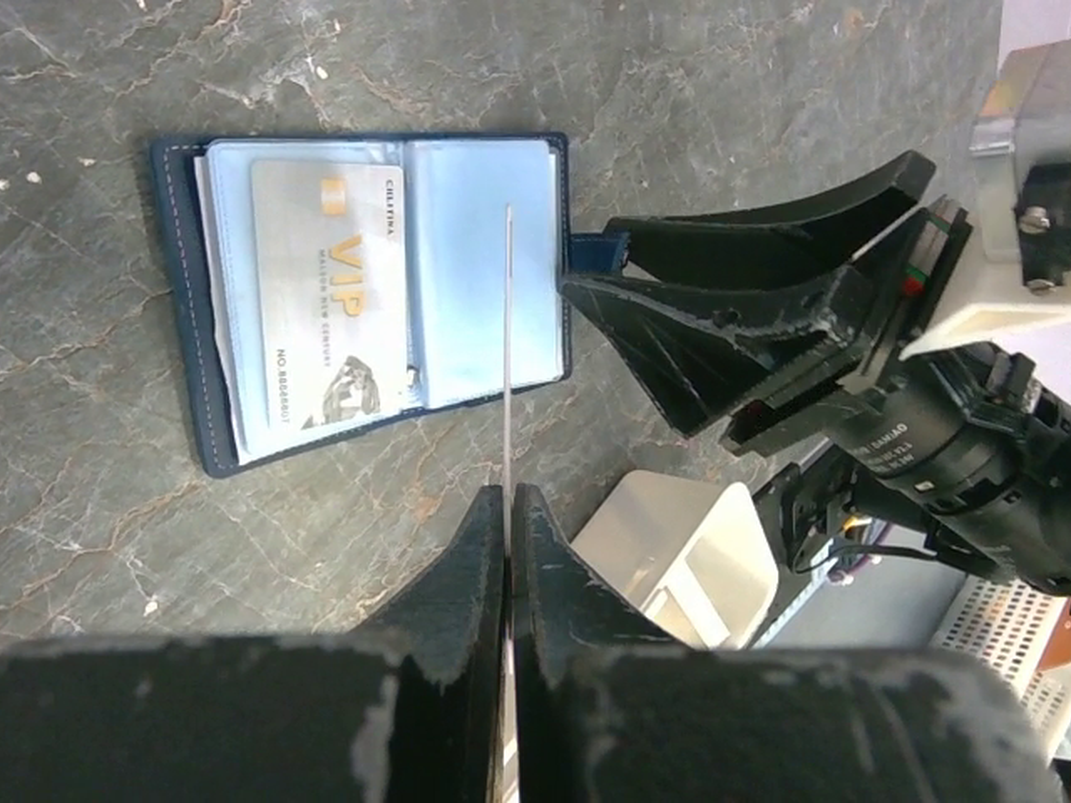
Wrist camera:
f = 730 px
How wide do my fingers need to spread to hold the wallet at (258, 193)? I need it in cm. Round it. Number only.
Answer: 10
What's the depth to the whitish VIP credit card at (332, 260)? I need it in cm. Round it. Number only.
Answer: 23
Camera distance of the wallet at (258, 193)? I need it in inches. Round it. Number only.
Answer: 8
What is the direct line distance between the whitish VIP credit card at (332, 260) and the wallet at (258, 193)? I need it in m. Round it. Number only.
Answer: 0.03
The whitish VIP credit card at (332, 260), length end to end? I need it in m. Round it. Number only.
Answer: 0.09
